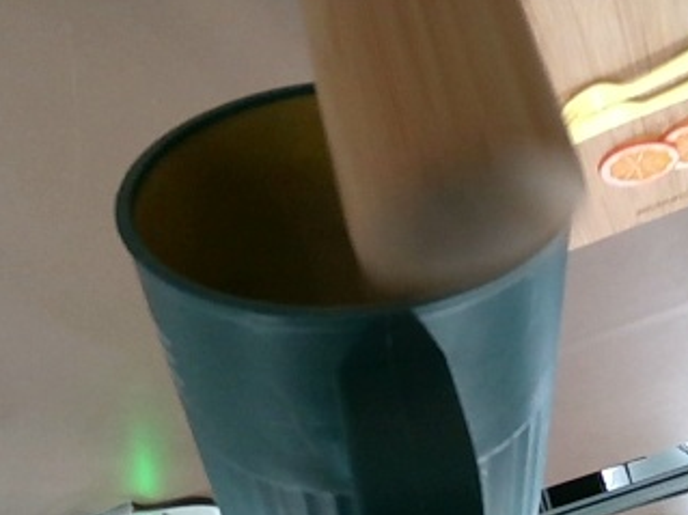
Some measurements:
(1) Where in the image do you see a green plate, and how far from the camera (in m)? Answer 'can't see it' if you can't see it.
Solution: can't see it
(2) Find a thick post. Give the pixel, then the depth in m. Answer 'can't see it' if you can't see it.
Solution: (415,44), 0.17m
